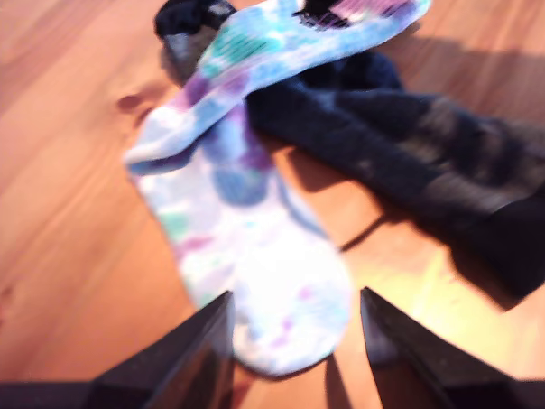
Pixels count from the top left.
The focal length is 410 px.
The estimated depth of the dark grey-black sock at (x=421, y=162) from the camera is 20cm.
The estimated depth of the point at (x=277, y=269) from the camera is 19cm.
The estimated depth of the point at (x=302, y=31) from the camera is 25cm.
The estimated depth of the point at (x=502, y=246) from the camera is 17cm.
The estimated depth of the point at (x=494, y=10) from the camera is 27cm.
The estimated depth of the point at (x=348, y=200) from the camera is 22cm.
